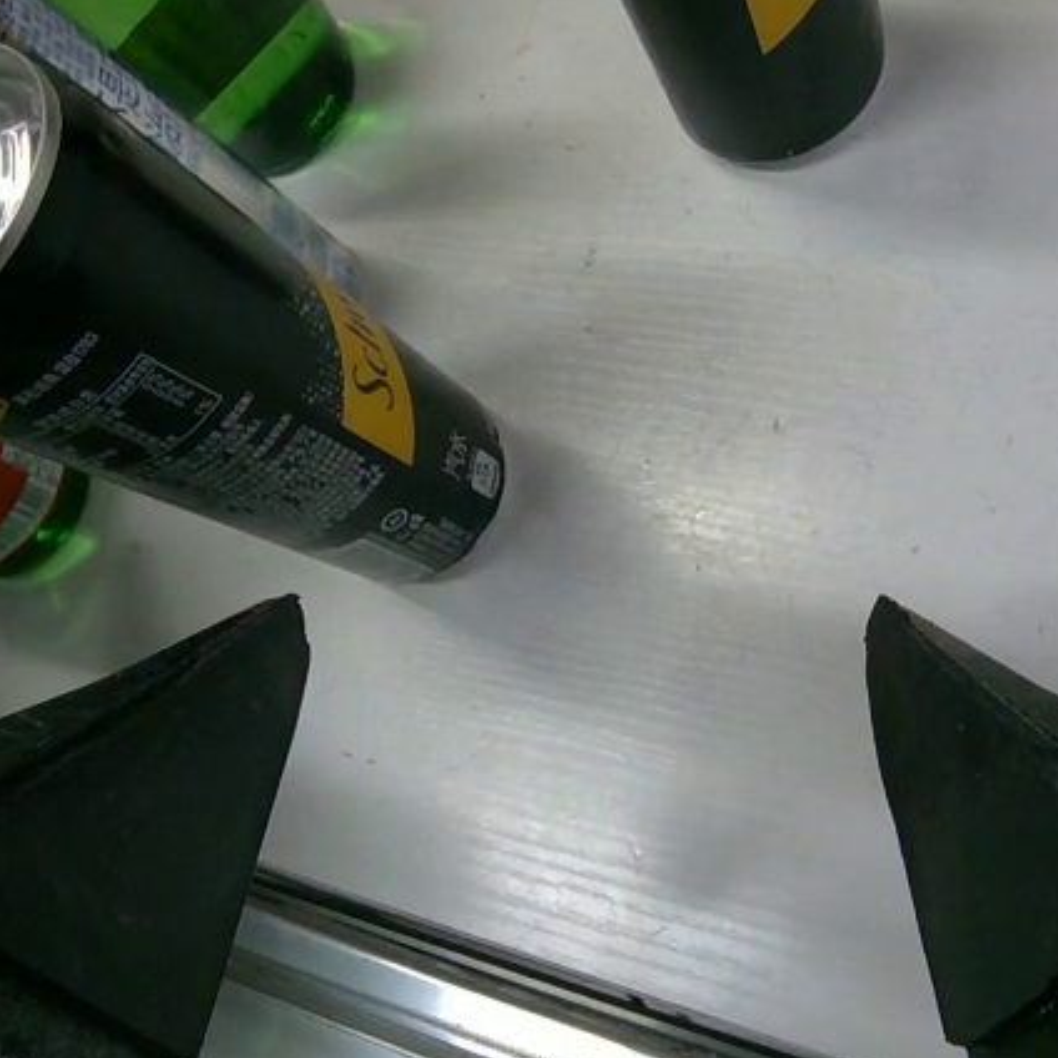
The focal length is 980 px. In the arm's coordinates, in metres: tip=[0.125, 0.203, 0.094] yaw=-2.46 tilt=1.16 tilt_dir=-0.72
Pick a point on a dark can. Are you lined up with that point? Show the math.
Dark can: at (16, 270)
Going straight down, the gripper lands at: (735, 679)
Gap right in the picture ≈ -0.062 m
Gap up in the picture ≈ 0.046 m
Picture right, in the arm's axes = (cos(yaw), sin(yaw)) = (cos(-2.46), sin(-2.46)) = (-0.777, -0.630)
Picture up, in the arm's axes = (-sin(yaw), cos(yaw)) = (0.630, -0.777)
Move = gap right × picture right + gap up × picture up = -0.062 × (-0.777, -0.630) + 0.046 × (0.630, -0.777) = (0.077, 0.003) m
Target = tip + move = (0.125, 0.203) + (0.077, 0.003) = (0.202, 0.206) m
Distance to move = √(0.077² + 0.003²) = 0.077 m
Lined up (within 0.02 m)? 0.077 ≥ 0.02, so no
